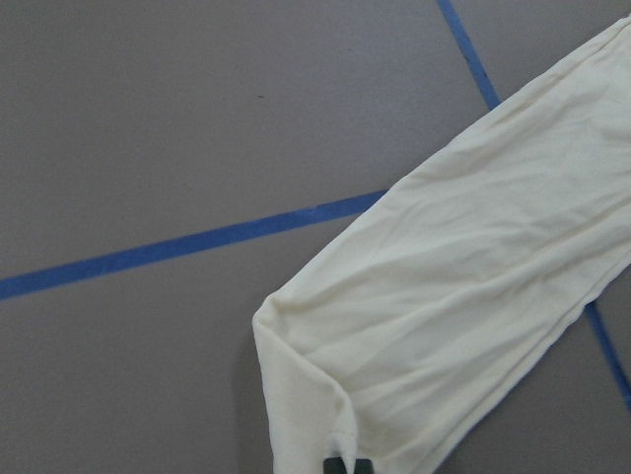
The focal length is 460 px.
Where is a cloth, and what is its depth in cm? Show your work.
Pixel: (406, 330)
Edge pixels: (397, 183), (544, 350)
Size in pixels = sqrt((544 - 397)**2 + (350 - 183)**2) = 222 px
True size ~ 11.7 cm
Depth = focal length * true size / size in pixels = 460 * 11.7 / 222 = 24.2 cm
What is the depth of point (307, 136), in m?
0.264
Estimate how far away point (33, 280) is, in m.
0.218
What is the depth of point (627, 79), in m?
0.307
